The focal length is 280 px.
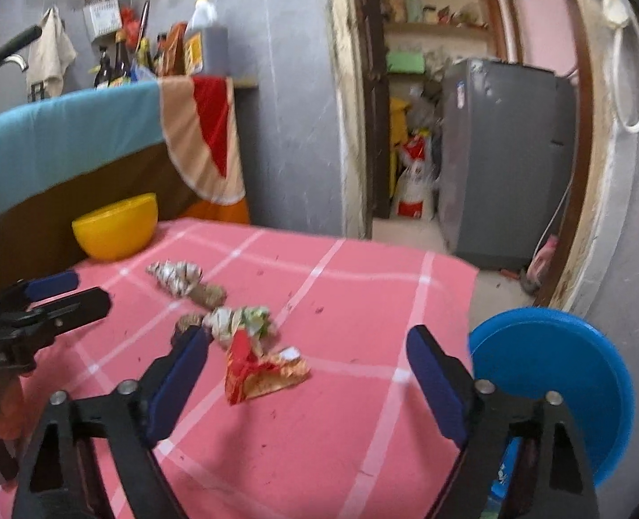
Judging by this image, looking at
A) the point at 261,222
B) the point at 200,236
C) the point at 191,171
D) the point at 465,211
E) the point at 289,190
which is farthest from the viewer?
the point at 465,211

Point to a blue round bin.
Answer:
(548, 384)

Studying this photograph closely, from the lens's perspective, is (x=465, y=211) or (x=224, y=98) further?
(x=465, y=211)

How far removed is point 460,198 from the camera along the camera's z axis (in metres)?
0.977

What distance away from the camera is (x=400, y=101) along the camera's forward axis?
129.0 cm

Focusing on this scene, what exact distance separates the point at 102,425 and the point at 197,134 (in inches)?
20.76

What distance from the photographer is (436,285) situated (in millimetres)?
222

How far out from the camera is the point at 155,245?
0.327 m

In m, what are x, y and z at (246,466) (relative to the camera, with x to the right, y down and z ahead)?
(-0.036, 0.108, 0.108)

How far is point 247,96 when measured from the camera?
0.612 metres

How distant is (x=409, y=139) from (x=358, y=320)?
4.816ft

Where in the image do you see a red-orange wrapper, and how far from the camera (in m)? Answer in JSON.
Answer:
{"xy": [264, 368], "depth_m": 0.145}

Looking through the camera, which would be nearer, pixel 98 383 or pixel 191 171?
pixel 98 383

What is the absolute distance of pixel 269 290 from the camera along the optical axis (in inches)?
9.96

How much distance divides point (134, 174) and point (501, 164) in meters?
1.081

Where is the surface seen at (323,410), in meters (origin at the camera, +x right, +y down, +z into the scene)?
(0.003, 0.085, 0.138)

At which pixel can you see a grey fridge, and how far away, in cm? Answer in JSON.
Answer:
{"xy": [501, 161], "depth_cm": 78.8}

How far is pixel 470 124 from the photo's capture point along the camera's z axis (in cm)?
76.6

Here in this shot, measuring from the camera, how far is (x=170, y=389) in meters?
0.070

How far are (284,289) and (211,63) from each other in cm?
52.2
